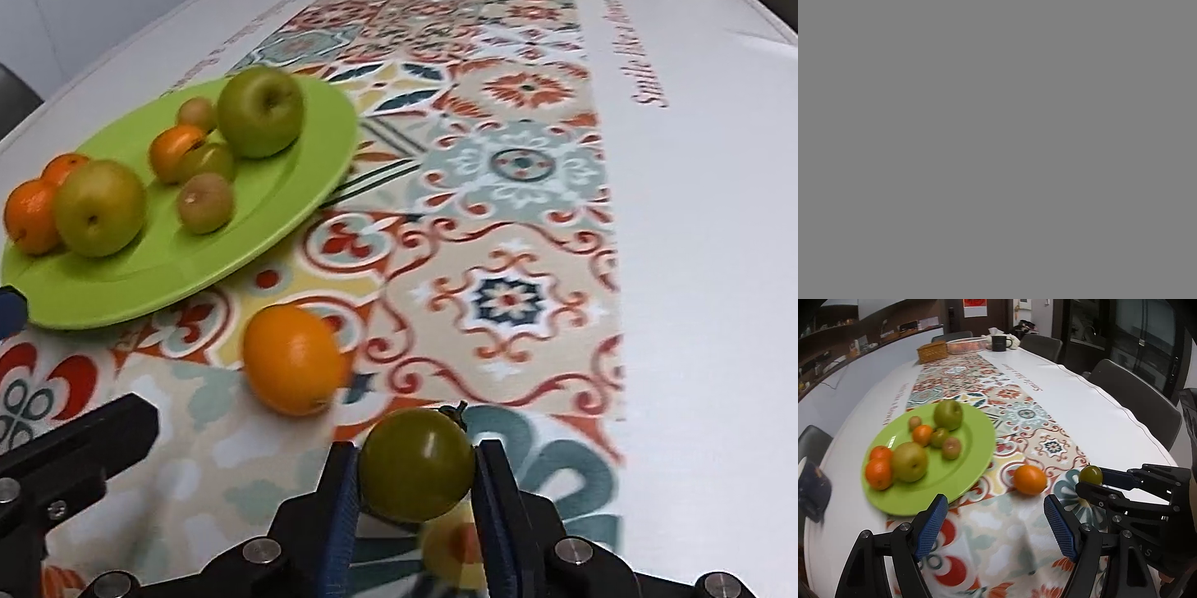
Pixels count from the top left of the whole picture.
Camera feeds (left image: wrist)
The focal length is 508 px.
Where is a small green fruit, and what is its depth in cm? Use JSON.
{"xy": [417, 474], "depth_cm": 10.7}
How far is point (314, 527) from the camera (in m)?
0.088
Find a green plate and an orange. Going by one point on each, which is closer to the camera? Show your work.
Green plate: pixel (278, 213), depth ≈ 21.1 cm
Orange: pixel (293, 361), depth ≈ 15.1 cm
Comparison: 15.1 < 21.1
Closer: orange
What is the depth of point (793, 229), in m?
0.206
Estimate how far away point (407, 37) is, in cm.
38.1
